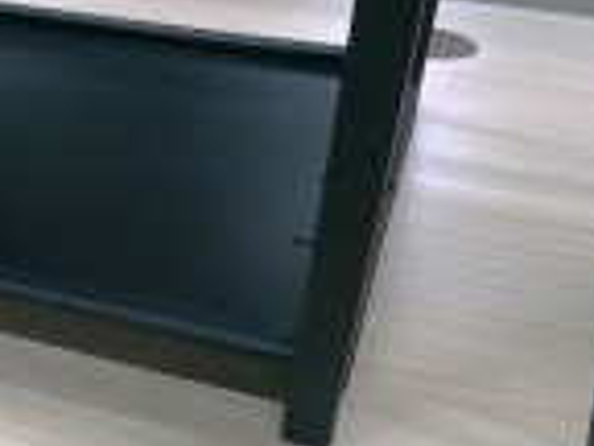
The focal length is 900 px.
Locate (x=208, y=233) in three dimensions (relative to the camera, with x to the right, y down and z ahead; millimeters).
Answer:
(-29, 3, 283)

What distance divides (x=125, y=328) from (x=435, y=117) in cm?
22.9

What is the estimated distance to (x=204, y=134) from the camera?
34.6 centimetres

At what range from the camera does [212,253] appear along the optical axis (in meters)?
0.272

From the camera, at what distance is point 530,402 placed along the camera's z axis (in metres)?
0.240

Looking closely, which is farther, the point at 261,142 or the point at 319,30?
the point at 319,30

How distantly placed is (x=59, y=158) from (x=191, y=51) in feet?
0.447

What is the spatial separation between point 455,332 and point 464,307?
0.014 meters

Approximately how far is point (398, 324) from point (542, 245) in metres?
0.078

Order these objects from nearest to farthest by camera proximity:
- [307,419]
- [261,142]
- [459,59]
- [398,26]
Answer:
[398,26] < [307,419] < [261,142] < [459,59]

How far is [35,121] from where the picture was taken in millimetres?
336

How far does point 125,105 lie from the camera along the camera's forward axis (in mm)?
361

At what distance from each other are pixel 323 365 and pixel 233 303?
60 millimetres

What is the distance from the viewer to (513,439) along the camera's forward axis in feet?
0.740

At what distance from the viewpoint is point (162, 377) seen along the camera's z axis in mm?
224

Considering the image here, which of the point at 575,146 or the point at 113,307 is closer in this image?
the point at 113,307

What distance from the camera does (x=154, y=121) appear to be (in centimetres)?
35.1

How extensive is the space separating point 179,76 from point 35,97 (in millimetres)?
69

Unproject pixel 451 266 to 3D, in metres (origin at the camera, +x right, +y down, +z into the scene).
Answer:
(0.047, 0.014, 0.294)

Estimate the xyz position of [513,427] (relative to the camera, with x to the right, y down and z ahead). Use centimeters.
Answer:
(5.2, 5.0, 23.0)

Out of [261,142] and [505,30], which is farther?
[505,30]

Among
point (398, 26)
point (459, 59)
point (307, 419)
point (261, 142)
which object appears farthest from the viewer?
point (459, 59)

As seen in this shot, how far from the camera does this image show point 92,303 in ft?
0.703
